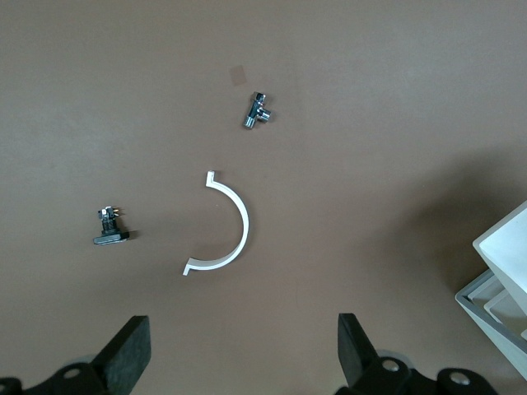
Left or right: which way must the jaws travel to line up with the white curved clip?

Left.

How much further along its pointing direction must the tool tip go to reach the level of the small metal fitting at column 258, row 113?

Roughly 38.7 centimeters.

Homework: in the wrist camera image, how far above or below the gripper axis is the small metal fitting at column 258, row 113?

17.6 centimeters up.

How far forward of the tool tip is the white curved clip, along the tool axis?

Roughly 40.6 centimeters.

